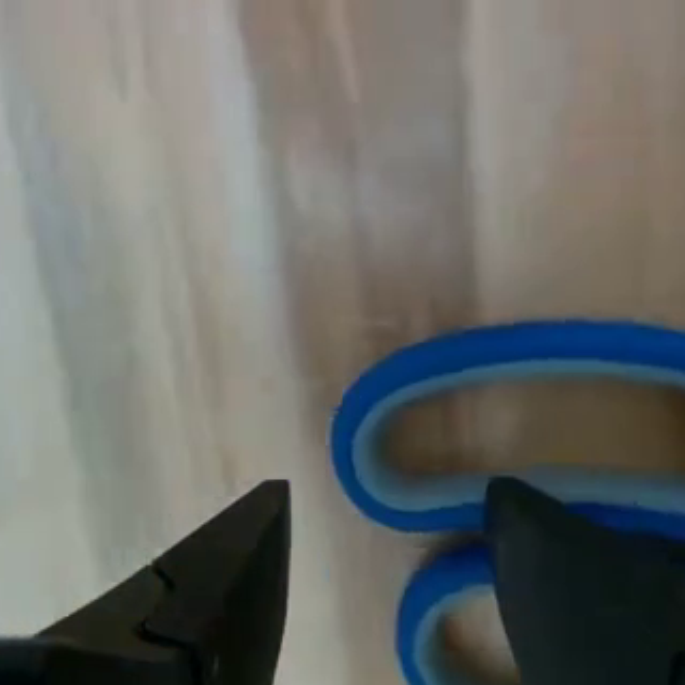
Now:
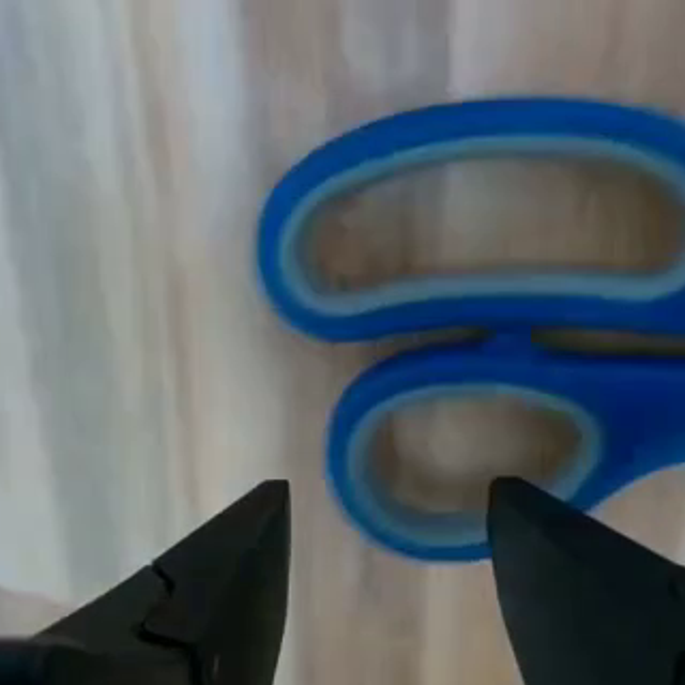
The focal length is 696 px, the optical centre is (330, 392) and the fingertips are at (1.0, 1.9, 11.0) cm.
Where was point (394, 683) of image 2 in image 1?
out of view
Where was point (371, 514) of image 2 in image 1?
out of view
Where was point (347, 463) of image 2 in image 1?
[416, 650]
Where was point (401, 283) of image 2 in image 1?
[469, 492]
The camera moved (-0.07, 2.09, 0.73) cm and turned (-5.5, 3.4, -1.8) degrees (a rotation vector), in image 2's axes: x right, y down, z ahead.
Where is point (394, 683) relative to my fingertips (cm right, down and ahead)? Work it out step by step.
Same point in image 1: out of view, so can't triangulate
Depth ≈ 15.2 cm
Right of the camera = (x − centre x) × depth / focal length = (394 − 330) × 15.2 / 696 = 1.4 cm
Down from the camera = (y − centre y) × depth / focal length = (683 − 392) × 15.2 / 696 = 6.4 cm
Offset = (right, down, depth) − fingertips = (1.4, 6.4, 15.2) − (1.0, 1.9, 11.0) = (0.4, 4.5, 4.2) cm
Between the fingers? no
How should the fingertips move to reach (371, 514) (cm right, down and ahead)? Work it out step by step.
Same point in image 1: out of view, so can't triangulate
Depth ≈ 12.6 cm
Right of the camera = (x − centre x) × depth / focal length = (371 − 330) × 12.6 / 696 = 0.7 cm
Down from the camera = (y − centre y) × depth / focal length = (514 − 392) × 12.6 / 696 = 2.2 cm
Offset = (right, down, depth) − fingertips = (0.7, 2.2, 12.6) − (1.0, 1.9, 11.0) = (-0.3, 0.3, 1.6) cm
Between the fingers? maybe
